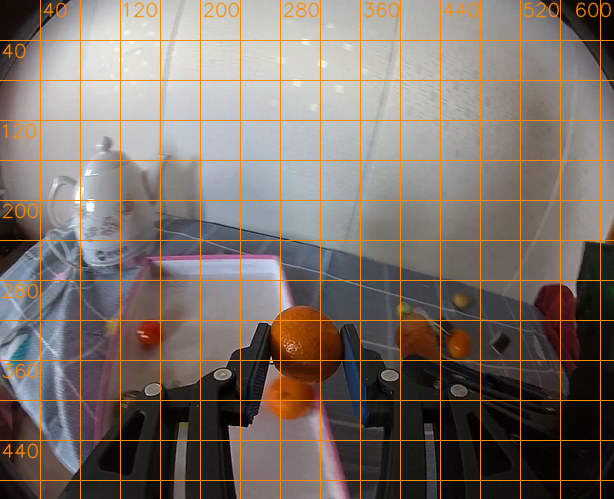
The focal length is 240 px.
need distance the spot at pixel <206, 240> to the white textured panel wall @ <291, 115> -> About 25.3 cm
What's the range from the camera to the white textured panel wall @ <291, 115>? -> About 31.2 cm
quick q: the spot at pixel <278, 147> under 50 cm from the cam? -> Yep
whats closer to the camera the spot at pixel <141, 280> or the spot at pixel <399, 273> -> The spot at pixel <141, 280>
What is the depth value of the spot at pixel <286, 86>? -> About 28.4 cm
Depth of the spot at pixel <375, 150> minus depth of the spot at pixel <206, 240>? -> About -6.2 cm
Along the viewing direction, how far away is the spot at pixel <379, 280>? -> About 37.3 cm
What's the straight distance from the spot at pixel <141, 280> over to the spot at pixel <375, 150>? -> About 38.5 cm
